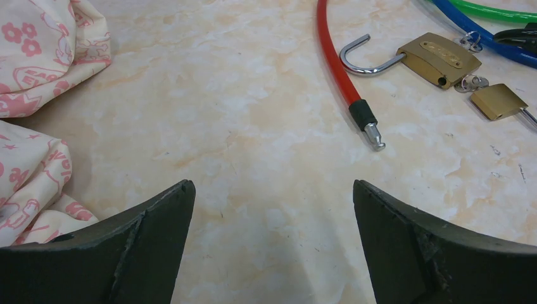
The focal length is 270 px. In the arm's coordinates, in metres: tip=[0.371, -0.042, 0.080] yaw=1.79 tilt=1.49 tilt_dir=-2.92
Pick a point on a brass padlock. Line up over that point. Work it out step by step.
Brass padlock: at (435, 57)
Going straight down, the gripper lands at: (277, 228)
Offset right in the image: about 0.163 m
Offset up in the image: about 0.169 m
Image right, in the arm's axes = (cos(yaw), sin(yaw)) = (cos(1.79), sin(1.79)) = (-0.217, 0.976)
Image up, in the arm's axes = (-sin(yaw), cos(yaw)) = (-0.976, -0.217)
Move = offset right * image right + offset up * image up = 0.163 * (-0.217, 0.976) + 0.169 * (-0.976, -0.217) = (-0.200, 0.122) m
New position = tip + move = (0.371, -0.042) + (-0.200, 0.122) = (0.171, 0.080) m
Distance to move = sqrt((-0.200)^2 + 0.122^2) = 0.234 m
Already lined up (within 0.02 m)? 0.234 >= 0.02, so no
